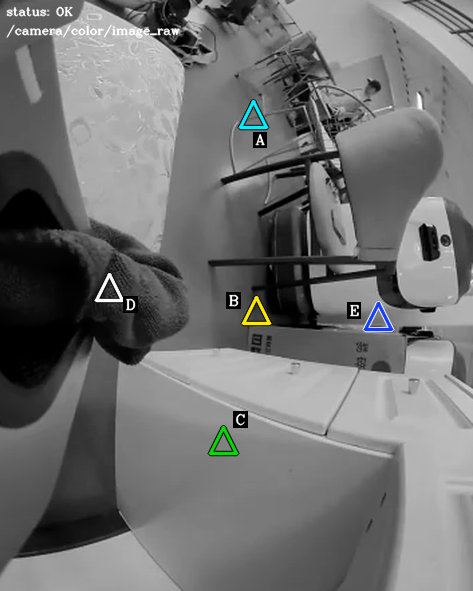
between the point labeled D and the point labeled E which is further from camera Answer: the point labeled E
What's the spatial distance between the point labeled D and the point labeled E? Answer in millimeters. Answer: 1438 millimeters
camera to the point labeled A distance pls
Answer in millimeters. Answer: 1291 millimeters
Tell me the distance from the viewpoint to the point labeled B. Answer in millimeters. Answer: 1085 millimeters
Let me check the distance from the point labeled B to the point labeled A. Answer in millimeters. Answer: 1509 millimeters
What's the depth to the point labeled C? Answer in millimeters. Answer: 246 millimeters
